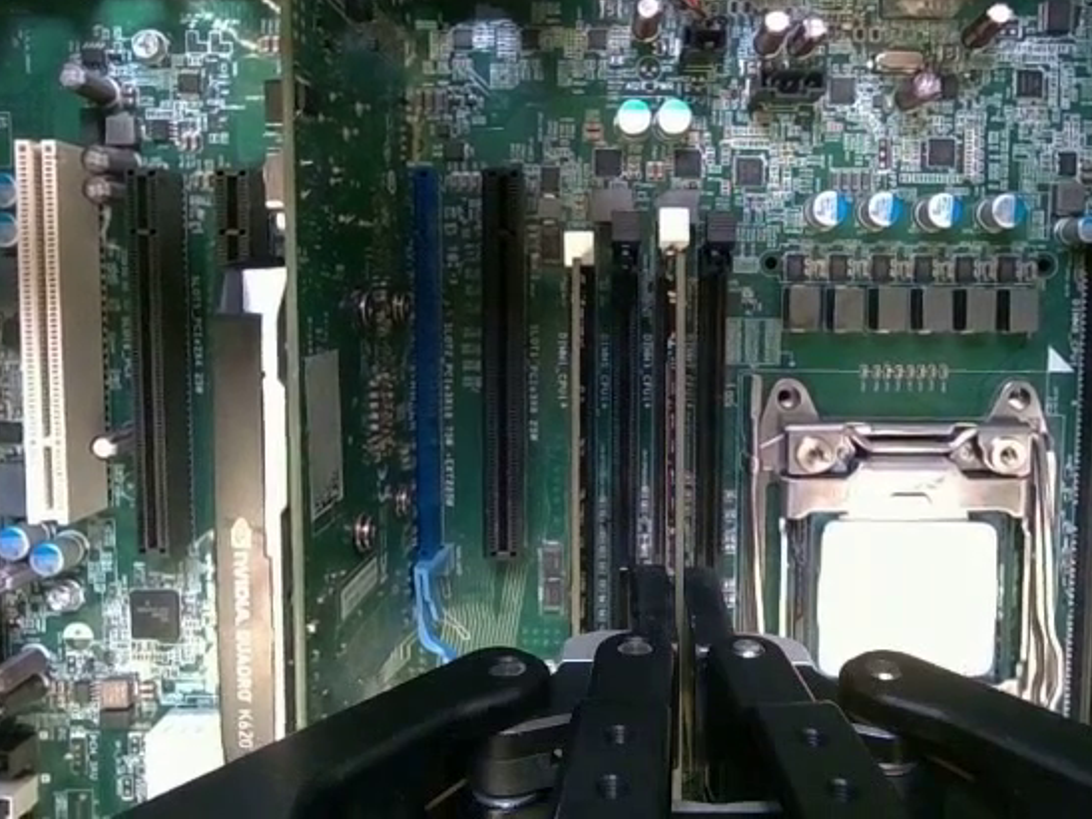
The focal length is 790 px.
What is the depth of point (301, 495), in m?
0.12
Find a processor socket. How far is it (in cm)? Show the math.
Position in the image: (909, 541)
Opposite edges: (782, 543), (1055, 543)
Span in pixels = 1055 − 782 = 273 px
True span ≈ 6.7 cm
Depth = focal length × true span ÷ span in pixels = 790 × 6.7 ÷ 273 = 19.4 cm
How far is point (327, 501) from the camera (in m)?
0.13
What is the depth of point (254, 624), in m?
0.12
